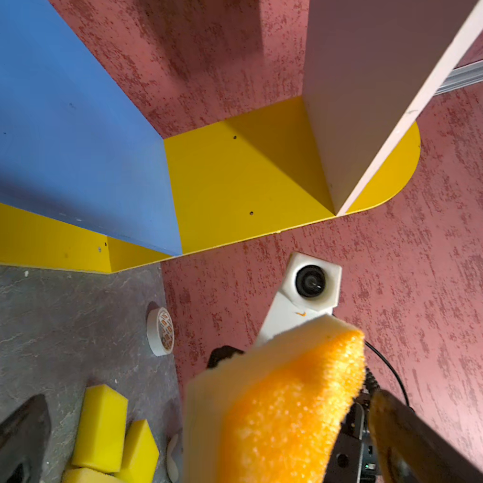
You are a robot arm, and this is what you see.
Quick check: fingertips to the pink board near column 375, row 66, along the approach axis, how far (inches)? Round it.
Approximately 8 inches.
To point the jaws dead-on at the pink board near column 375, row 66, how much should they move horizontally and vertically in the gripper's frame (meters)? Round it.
Right by 0.12 meters / up by 0.08 meters.
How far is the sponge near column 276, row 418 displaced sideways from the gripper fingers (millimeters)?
Right by 18 millimeters.
